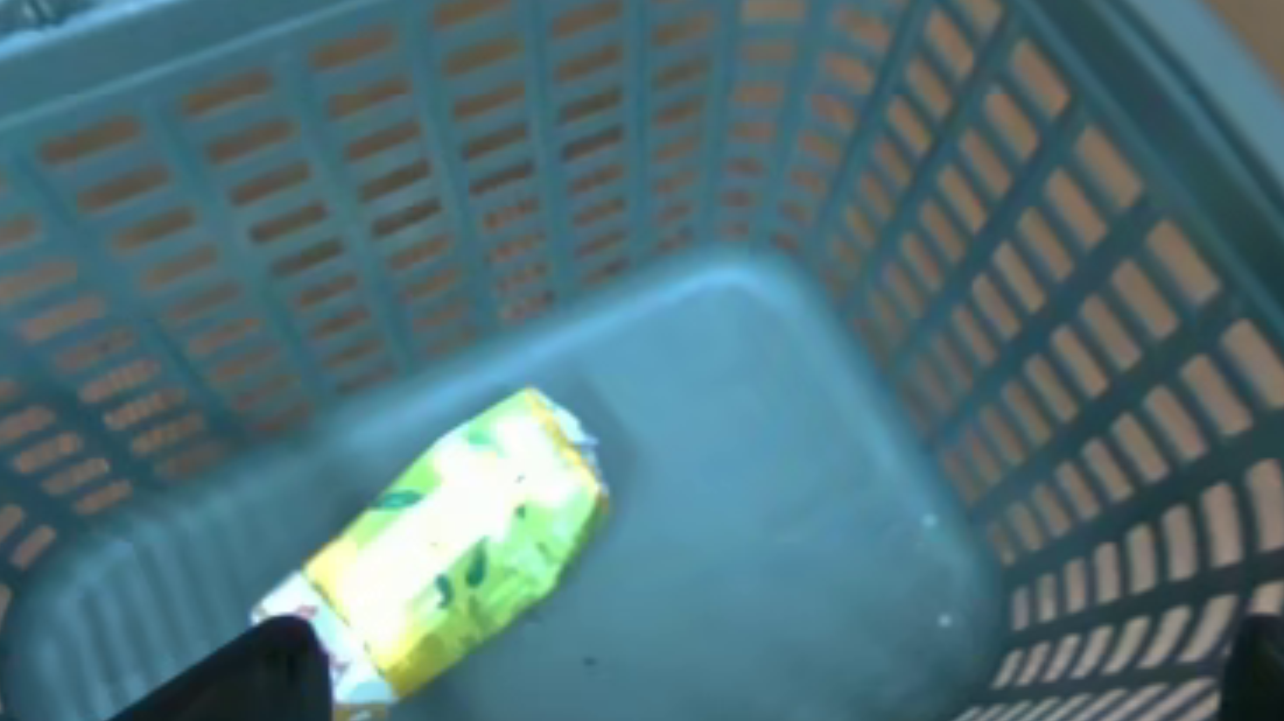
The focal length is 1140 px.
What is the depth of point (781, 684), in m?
0.455
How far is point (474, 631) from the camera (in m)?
0.432
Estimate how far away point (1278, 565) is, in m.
0.302
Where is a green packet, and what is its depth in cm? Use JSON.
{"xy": [474, 533], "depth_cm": 43.1}
